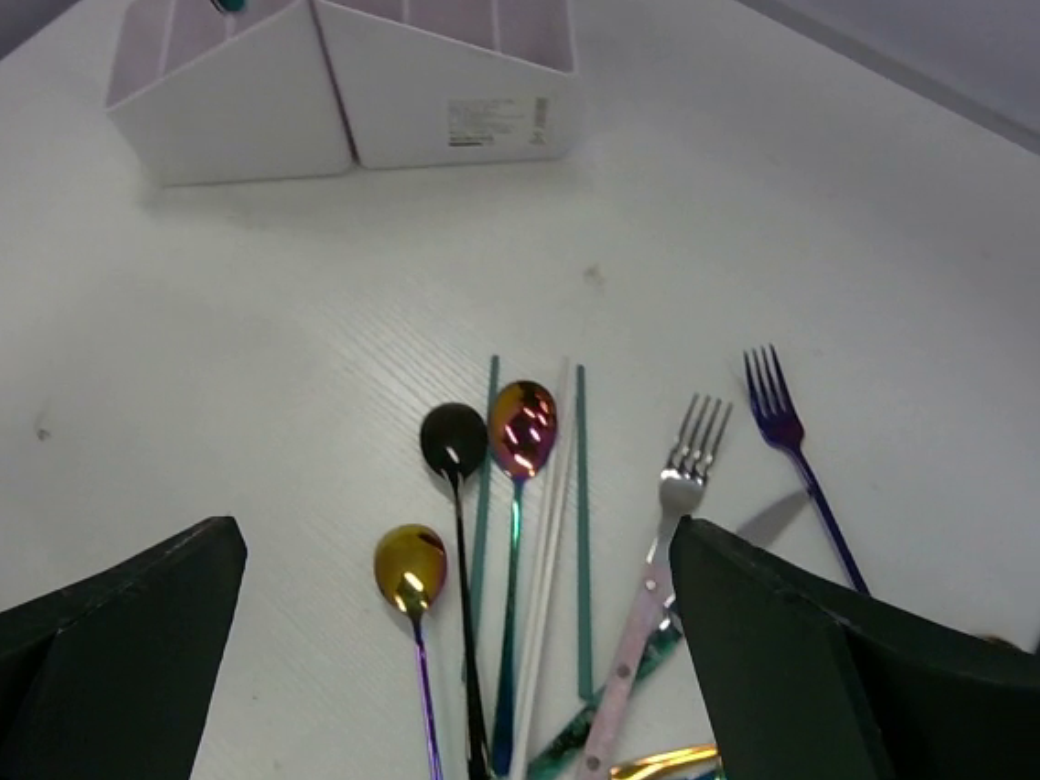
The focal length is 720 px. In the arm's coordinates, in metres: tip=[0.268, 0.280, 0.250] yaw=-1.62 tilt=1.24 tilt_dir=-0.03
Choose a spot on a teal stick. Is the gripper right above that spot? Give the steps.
Teal stick: pixel (581, 389)
Spot straight below the gripper: (484, 650)
Gap right in the picture ~ 0.058 m
Gap up in the picture ~ 0.147 m
Picture right, in the arm's axes = (cos(yaw), sin(yaw)) = (cos(-1.62), sin(-1.62)) = (-0.049, -0.999)
Picture up, in the arm's axes = (-sin(yaw), cos(yaw)) = (0.999, -0.049)
Move = gap right * picture right + gap up * picture up = 0.058 * (-0.049, -0.999) + 0.147 * (0.999, -0.049) = (0.144, -0.065) m
Goal = tip + move = (0.268, 0.280) + (0.144, -0.065) = (0.412, 0.215) m
Length of the move = sqrt(0.144**2 + (-0.065)**2) = 0.158 m
Lined up (within 0.02 m)? 0.158 >= 0.02, so no
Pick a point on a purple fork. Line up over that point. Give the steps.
Purple fork: pixel (773, 409)
Spot straight below the gripper: (484, 650)
Gap right in the picture ~ 0.167 m
Gap up in the picture ~ 0.131 m
Picture right, in the arm's axes = (cos(yaw), sin(yaw)) = (cos(-1.62), sin(-1.62)) = (-0.049, -0.999)
Picture up, in the arm's axes = (-sin(yaw), cos(yaw)) = (0.999, -0.049)
Move = gap right * picture right + gap up * picture up = 0.167 * (-0.049, -0.999) + 0.131 * (0.999, -0.049) = (0.123, -0.173) m
Goal = tip + move = (0.268, 0.280) + (0.123, -0.173) = (0.391, 0.107) m
Length of the move = sqrt(0.123**2 + (-0.173)**2) = 0.212 m
Lined up to begin with (within 0.02 m)? 0.212 >= 0.02, so no
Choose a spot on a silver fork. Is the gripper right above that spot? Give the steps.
Silver fork: pixel (704, 425)
Spot straight below the gripper: (484, 650)
Gap right in the picture ~ 0.127 m
Gap up in the picture ~ 0.123 m
Picture right, in the arm's axes = (cos(yaw), sin(yaw)) = (cos(-1.62), sin(-1.62)) = (-0.049, -0.999)
Picture up, in the arm's axes = (-sin(yaw), cos(yaw)) = (0.999, -0.049)
Move = gap right * picture right + gap up * picture up = 0.127 * (-0.049, -0.999) + 0.123 * (0.999, -0.049) = (0.117, -0.133) m
Goal = tip + move = (0.268, 0.280) + (0.117, -0.133) = (0.385, 0.147) m
Length of the move = sqrt(0.117**2 + (-0.133)**2) = 0.177 m
Lined up (within 0.02 m)? 0.177 >= 0.02, so no
